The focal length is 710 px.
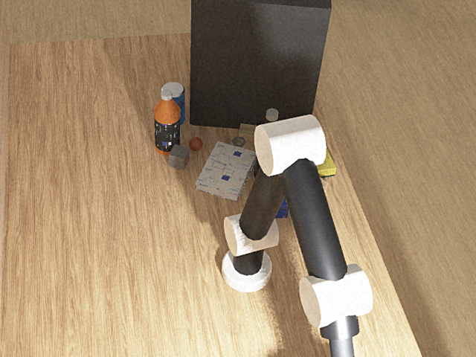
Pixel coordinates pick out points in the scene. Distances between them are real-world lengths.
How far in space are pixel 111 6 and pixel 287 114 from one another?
1.965 m

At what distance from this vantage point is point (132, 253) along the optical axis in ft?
5.747

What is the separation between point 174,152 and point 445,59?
2.072 m

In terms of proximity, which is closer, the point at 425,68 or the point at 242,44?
the point at 242,44

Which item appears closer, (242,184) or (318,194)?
(318,194)

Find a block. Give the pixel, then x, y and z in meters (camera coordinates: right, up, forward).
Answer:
[179, 157], at (-0.158, 0.057, 1.924)

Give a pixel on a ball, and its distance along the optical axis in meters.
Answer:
[195, 143], 1.978 meters

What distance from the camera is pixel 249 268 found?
1666mm

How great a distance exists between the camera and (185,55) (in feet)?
7.542

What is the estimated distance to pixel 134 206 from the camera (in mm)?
1855

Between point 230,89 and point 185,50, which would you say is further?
point 185,50

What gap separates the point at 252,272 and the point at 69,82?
90.2cm

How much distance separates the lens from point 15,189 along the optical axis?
1.871 metres

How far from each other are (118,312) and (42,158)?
1.794 ft

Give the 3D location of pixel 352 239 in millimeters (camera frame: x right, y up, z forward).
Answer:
(295, -155, 1825)

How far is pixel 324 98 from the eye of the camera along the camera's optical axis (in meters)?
3.285

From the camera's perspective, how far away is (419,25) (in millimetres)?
3730

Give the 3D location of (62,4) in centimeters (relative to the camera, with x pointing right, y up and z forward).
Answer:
(-90.2, 89.9, 366.8)

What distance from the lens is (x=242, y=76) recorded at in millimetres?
1935
